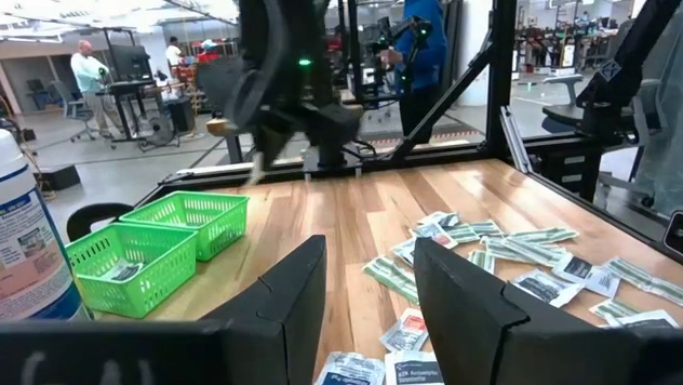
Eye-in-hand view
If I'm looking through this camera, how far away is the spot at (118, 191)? 136.6 inches
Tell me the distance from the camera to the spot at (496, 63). 28.0 inches
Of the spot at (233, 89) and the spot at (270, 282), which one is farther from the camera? The spot at (233, 89)
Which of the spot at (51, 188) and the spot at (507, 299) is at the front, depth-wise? The spot at (507, 299)
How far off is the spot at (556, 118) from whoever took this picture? 101.7 inches
